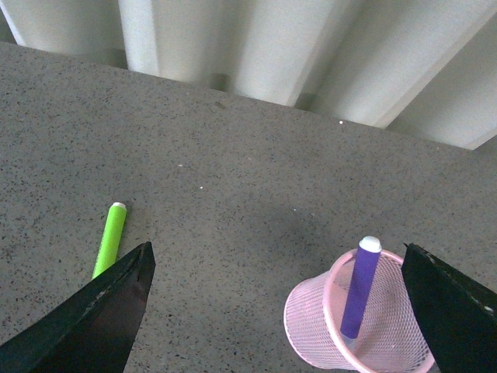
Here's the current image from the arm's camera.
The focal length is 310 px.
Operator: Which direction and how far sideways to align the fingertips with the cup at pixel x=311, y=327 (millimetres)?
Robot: 38 millimetres to the right.
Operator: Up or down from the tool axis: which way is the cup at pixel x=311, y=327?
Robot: Down.
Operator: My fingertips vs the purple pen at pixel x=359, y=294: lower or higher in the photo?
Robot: Higher.
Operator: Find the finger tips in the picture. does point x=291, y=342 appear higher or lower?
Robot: Lower.
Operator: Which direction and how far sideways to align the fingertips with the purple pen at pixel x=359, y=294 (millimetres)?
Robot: 72 millimetres to the right.
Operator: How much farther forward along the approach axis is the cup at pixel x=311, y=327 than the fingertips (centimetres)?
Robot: 7.2 centimetres.
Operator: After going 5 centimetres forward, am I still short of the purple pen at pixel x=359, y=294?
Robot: Yes.
